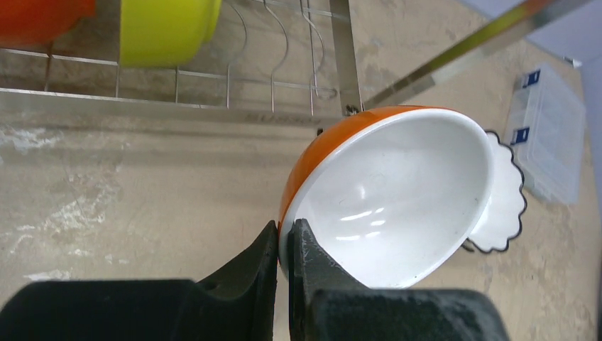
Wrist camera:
Query: Quick one: depth of pixel (59, 41)?
A. 350 mm
B. 239 mm
Result: B.
Query: What's the camera's distance to pixel (203, 54)?
A. 290 mm
B. 1167 mm
C. 2343 mm
D. 582 mm
Result: A.
Query: closest to cam between pixel (337, 226) and pixel (380, 50)?
A. pixel (337, 226)
B. pixel (380, 50)
Result: A.
Query: How far back from the lens is pixel (512, 79)?
A. 980 mm
B. 1828 mm
C. 525 mm
D. 3408 mm
Result: C.
Query: Which one is farther, camera-wise: pixel (89, 301) or pixel (491, 276)?
A. pixel (491, 276)
B. pixel (89, 301)
Result: A.
Query: Give the 3D distance separating pixel (512, 79) and pixel (59, 41).
A. 628 mm
B. 1033 mm
Result: A.
